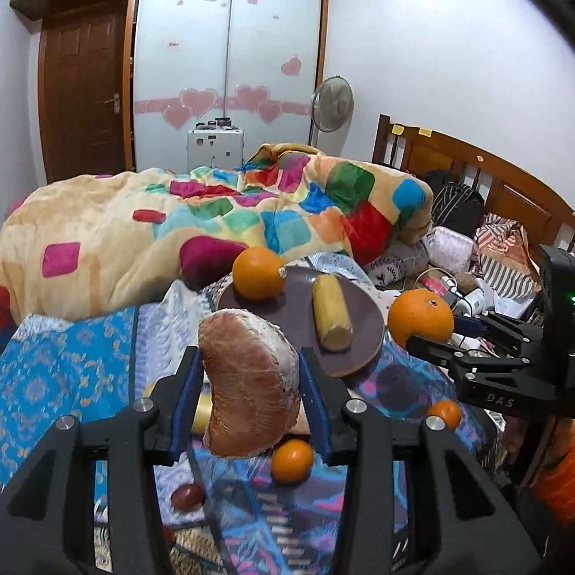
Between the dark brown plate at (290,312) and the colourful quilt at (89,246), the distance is 42.6 cm.
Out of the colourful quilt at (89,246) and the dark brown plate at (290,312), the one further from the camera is the colourful quilt.
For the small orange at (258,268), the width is 6.3 cm.
